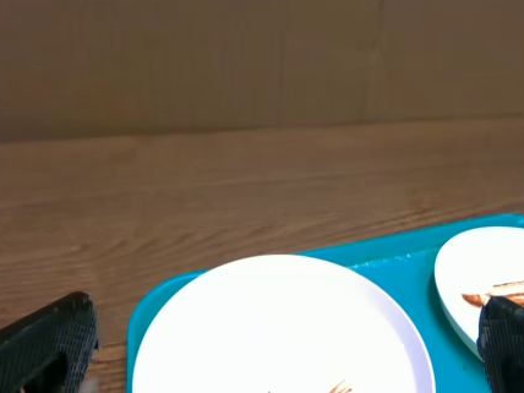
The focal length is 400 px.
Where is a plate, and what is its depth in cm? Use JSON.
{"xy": [279, 325], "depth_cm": 29.4}
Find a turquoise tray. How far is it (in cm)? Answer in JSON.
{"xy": [393, 258], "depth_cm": 36.7}
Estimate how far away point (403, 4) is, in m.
0.580
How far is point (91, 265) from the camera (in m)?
0.349
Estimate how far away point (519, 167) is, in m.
0.553
